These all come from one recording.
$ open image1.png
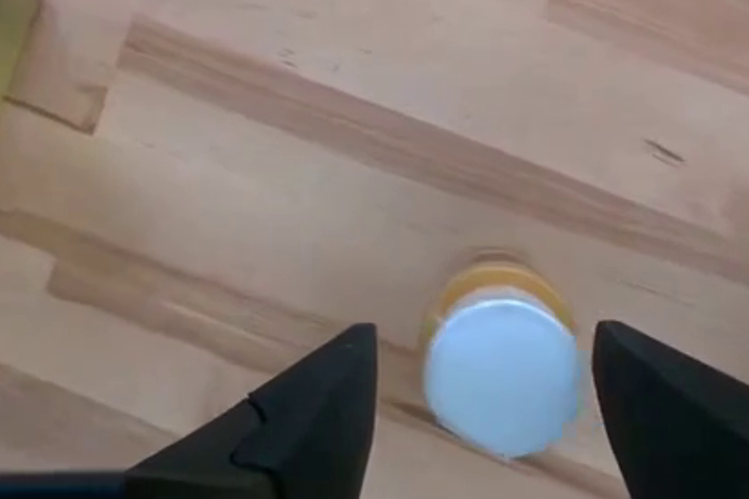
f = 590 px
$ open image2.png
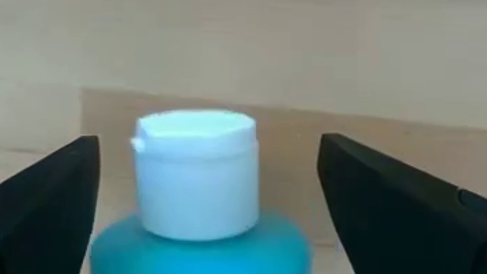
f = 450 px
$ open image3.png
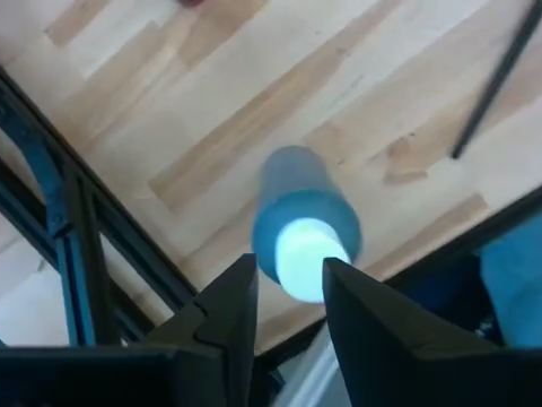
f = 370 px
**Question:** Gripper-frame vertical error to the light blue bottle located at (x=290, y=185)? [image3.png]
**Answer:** Approximately 0.7cm up.

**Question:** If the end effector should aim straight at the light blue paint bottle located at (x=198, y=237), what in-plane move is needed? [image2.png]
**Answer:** Approximately 0.6cm left and 0.8cm down.

